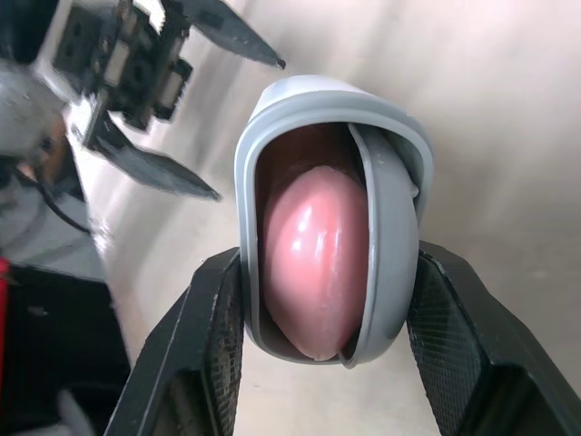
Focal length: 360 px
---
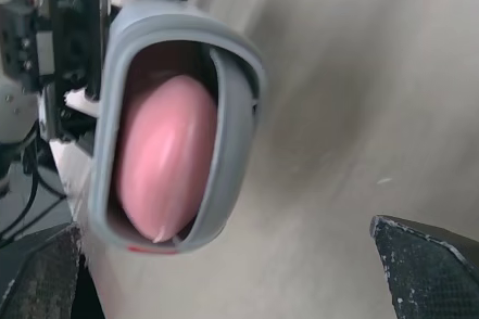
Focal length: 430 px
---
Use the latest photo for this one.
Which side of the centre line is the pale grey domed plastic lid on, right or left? Left
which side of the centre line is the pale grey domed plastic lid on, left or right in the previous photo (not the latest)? Right
